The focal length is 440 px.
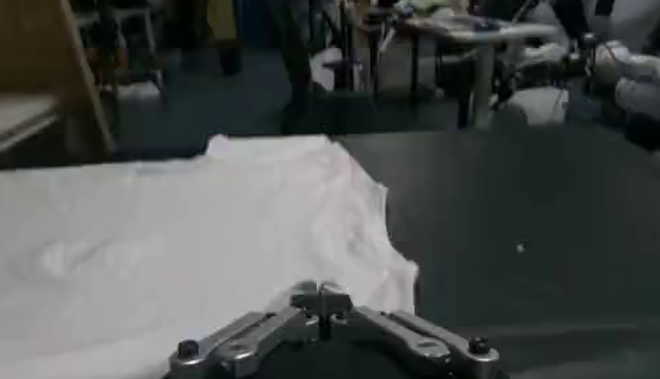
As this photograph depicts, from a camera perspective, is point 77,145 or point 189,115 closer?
point 77,145

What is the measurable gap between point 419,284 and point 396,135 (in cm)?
36.7

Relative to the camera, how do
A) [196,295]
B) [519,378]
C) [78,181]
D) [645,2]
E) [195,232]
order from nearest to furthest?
[519,378], [196,295], [195,232], [78,181], [645,2]

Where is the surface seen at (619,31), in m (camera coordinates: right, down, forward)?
(1.099, -0.603, 1.737)

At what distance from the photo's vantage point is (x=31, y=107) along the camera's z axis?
3.579 feet

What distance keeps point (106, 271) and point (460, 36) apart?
5.072ft

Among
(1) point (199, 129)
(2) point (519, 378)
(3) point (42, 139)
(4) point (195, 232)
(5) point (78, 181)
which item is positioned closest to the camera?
(2) point (519, 378)

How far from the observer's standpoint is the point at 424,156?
2.091 ft

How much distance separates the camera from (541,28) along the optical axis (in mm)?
1684

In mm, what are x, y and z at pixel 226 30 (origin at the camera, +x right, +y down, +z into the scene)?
(-1593, -2435, 6590)

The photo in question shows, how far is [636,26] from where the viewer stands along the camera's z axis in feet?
5.621

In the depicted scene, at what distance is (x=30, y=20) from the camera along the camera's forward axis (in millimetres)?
1363

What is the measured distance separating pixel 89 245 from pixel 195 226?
0.115 meters

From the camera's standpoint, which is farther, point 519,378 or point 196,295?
point 196,295

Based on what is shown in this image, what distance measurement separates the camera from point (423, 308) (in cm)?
35.9

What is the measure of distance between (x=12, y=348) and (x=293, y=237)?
0.258 m

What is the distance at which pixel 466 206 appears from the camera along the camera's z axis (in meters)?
0.501

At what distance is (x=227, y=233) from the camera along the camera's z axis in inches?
18.43

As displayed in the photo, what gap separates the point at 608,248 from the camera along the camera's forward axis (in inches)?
16.64

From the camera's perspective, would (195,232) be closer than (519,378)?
No

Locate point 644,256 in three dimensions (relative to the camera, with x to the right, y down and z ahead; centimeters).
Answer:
(28.3, 6.0, 41.1)

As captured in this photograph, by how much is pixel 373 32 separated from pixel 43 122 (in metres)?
1.727

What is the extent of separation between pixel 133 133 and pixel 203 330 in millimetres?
3606
